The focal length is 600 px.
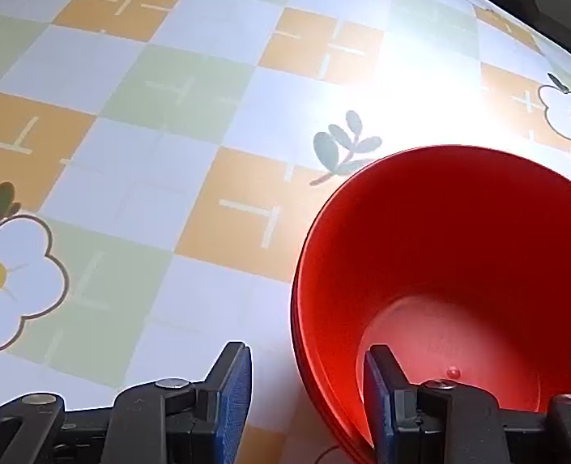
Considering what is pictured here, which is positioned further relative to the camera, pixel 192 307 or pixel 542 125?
pixel 542 125

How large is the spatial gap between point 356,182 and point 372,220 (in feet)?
0.059

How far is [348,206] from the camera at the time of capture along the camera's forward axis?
0.175 meters

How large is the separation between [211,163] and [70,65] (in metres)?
0.093

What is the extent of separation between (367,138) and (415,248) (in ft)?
0.291

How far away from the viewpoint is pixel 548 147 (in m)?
0.292

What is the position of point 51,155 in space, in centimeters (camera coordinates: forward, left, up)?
(24.1, 9.8, 3.1)

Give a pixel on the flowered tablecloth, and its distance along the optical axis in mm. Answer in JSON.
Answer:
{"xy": [121, 120], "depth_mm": 258}

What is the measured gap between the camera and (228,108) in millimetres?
271

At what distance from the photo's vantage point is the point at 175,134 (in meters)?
0.257

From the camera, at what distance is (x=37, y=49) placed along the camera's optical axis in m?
0.278

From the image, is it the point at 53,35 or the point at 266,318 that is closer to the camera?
the point at 266,318

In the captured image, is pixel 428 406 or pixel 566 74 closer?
pixel 428 406

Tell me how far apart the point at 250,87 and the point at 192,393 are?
0.649 feet

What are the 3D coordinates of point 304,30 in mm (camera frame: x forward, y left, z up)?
(315, -10, 109)

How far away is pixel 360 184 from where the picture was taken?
17.5cm

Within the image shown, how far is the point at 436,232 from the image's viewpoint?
0.198 m

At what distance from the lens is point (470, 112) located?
0.296 metres
